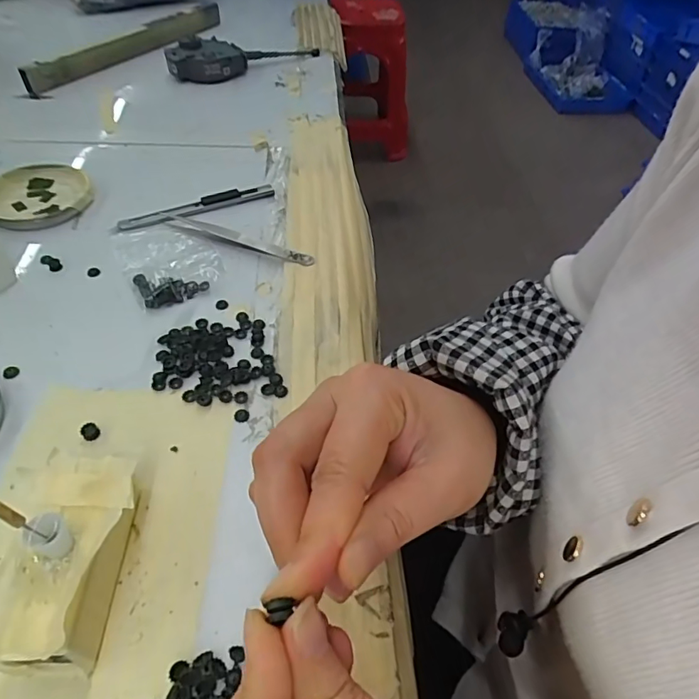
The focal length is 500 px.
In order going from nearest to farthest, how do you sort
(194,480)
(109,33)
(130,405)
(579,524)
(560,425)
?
(579,524) < (560,425) < (194,480) < (130,405) < (109,33)

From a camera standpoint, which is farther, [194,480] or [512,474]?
[194,480]

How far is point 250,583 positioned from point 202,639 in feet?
0.095

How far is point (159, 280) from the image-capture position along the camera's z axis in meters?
0.339

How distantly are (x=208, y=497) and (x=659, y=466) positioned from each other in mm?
202

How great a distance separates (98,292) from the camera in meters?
0.348

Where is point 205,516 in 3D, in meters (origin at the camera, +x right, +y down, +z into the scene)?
(-0.071, 0.083, 0.249)

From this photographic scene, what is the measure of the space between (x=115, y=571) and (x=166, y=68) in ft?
1.854

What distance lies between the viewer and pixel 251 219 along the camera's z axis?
1.349 feet

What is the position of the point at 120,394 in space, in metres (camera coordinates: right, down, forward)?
(-0.134, 0.026, 0.293)

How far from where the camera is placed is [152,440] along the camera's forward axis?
274 mm

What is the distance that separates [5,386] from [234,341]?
132 millimetres

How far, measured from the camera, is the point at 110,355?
1.026 feet

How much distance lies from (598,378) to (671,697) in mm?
116

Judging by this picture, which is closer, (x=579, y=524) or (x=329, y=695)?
(x=329, y=695)

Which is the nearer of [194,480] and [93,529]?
[93,529]

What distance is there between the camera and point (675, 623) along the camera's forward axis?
160 millimetres

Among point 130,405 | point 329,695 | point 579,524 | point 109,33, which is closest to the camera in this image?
point 329,695

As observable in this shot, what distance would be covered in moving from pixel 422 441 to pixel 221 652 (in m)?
0.125

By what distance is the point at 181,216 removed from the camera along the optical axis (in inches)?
15.67

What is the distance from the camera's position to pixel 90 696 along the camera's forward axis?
19.8 cm

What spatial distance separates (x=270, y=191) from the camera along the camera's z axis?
43.0 cm

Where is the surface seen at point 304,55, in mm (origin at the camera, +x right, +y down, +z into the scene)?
(-57, -374, 639)
